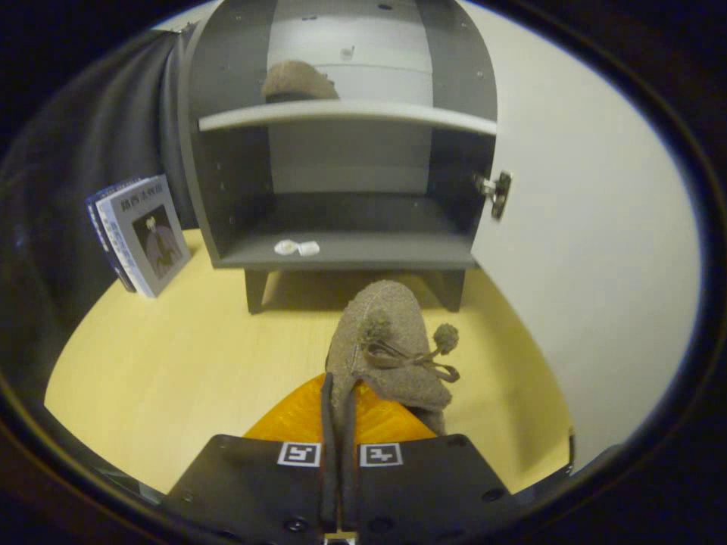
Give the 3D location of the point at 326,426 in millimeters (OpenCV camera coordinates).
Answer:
(-14, 72, 82)

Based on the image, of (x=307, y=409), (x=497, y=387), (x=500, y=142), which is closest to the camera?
(x=307, y=409)

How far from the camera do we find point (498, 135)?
0.639ft

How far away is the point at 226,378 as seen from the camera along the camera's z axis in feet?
0.851

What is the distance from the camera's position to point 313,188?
492mm

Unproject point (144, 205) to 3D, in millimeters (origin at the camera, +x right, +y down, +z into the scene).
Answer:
(-400, -151, 308)

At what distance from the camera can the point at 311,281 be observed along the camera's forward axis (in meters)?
0.441

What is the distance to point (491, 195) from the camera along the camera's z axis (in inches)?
9.21

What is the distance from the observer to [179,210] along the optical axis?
23.74 inches

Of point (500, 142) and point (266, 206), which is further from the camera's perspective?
point (266, 206)

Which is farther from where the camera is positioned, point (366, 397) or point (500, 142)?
point (500, 142)

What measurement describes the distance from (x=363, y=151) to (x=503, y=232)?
35.7cm

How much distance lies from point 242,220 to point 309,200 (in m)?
0.158

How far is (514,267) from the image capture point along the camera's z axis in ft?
0.702

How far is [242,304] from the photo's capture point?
0.380m

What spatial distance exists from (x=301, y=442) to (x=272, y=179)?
52.2cm

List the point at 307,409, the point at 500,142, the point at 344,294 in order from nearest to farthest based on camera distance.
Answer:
the point at 307,409
the point at 500,142
the point at 344,294

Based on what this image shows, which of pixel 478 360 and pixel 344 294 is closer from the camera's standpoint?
pixel 478 360

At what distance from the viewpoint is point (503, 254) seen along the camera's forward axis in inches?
9.03

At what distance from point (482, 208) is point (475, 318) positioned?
21.3cm

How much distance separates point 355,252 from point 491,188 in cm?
17.8

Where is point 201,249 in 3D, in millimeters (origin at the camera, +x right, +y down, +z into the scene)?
(-405, -72, 529)

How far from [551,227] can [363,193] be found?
0.393m
